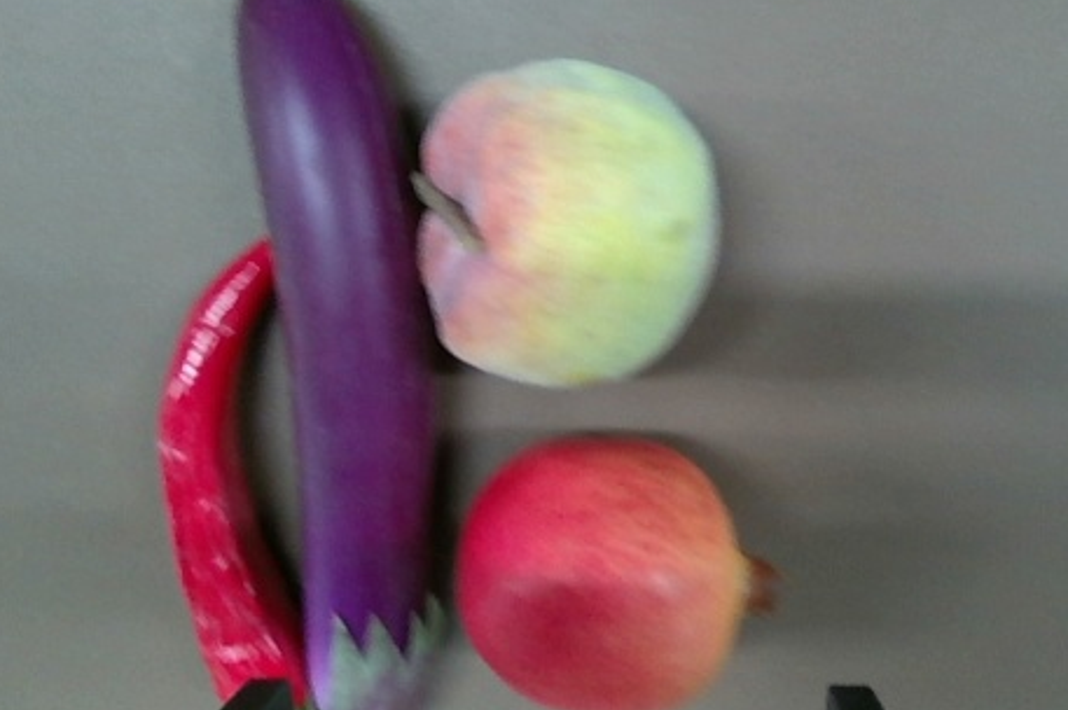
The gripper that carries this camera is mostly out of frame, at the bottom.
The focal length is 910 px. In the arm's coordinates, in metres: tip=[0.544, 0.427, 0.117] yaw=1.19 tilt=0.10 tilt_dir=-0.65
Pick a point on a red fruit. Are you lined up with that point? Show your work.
Red fruit: at (604, 573)
Where the gripper would land: (586, 574)
Offset right in the image: about 0.004 m
Offset up in the image: about 0.001 m
Image right, in the arm's axes = (cos(yaw), sin(yaw)) = (cos(1.19), sin(1.19)) = (0.372, 0.928)
Image up, in the arm's axes = (-sin(yaw), cos(yaw)) = (-0.928, 0.372)
Move = offset right * image right + offset up * image up = 0.004 * (0.372, 0.928) + 0.001 * (-0.928, 0.372) = (0.001, 0.004) m
Target = tip + move = (0.544, 0.427) + (0.001, 0.004) = (0.545, 0.431) m
Distance to move = sqrt(0.001^2 + 0.004^2) = 0.004 m
Lined up (within 0.02 m)? 0.004 < 0.02, so yes
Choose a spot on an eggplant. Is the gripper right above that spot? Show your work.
Eggplant: at (342, 351)
Where the gripper would land: (586, 574)
Offset right in the image: about -0.064 m
Offset up in the image: about 0.051 m
Image right, in the arm's axes = (cos(yaw), sin(yaw)) = (cos(1.19), sin(1.19)) = (0.372, 0.928)
Image up, in the arm's axes = (-sin(yaw), cos(yaw)) = (-0.928, 0.372)
Move = offset right * image right + offset up * image up = -0.064 * (0.372, 0.928) + 0.051 * (-0.928, 0.372) = (-0.071, -0.040) m
Target = tip + move = (0.544, 0.427) + (-0.071, -0.040) = (0.473, 0.387) m
Distance to move = sqrt((-0.071)^2 + (-0.040)^2) = 0.081 m
Lined up (within 0.02 m)? 0.081 >= 0.02, so no
